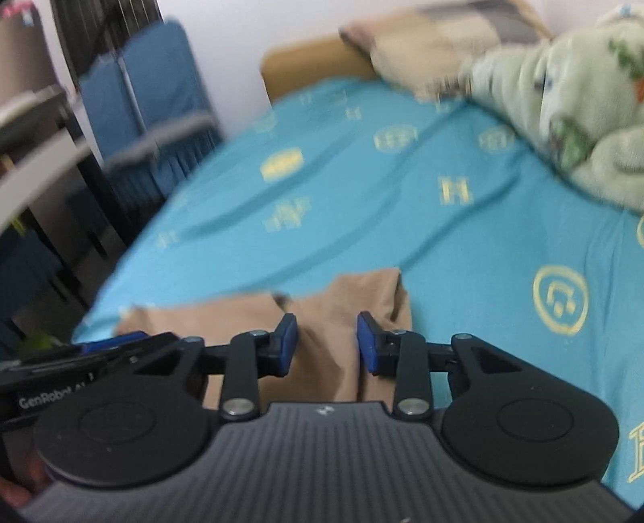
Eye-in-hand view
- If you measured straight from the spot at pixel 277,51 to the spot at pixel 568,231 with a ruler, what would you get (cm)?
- They're about 107.9 cm apart.
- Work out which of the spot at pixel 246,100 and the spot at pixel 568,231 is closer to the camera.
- The spot at pixel 568,231 is the nearer one.
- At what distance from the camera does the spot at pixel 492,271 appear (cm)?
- The depth is 23.0 cm.
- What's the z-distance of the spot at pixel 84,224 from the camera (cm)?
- Its depth is about 112.8 cm.
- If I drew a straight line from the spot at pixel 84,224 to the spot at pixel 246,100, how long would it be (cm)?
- It comes to 100.7 cm.
